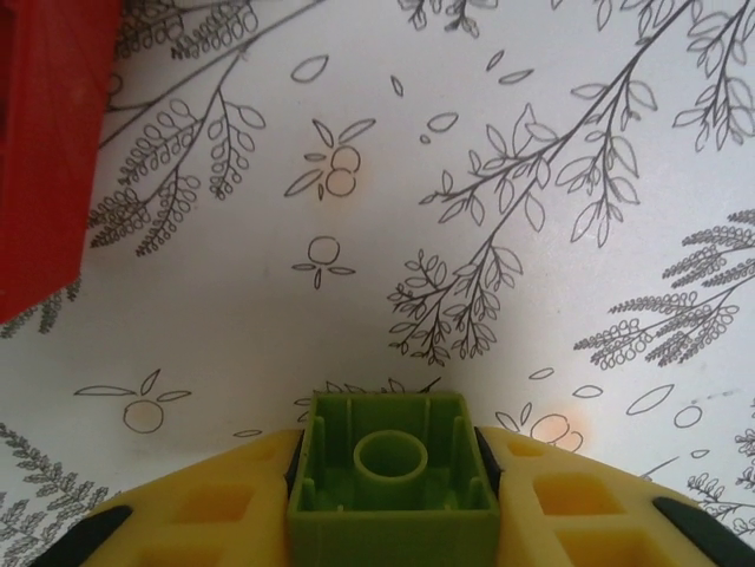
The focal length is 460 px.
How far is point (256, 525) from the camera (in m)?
0.060
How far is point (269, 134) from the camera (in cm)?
7.8
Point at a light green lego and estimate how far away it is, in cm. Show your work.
Pixel: (393, 502)
Edges: (294, 480), (488, 480)
Apparent size = 488 − 294 = 194 px
True size ≈ 3.2 cm
Distance = focal length × true size / apparent size = 460 × 3.2 / 194 = 7.6 cm
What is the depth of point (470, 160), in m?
0.081
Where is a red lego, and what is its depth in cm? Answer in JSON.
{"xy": [47, 142], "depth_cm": 6.0}
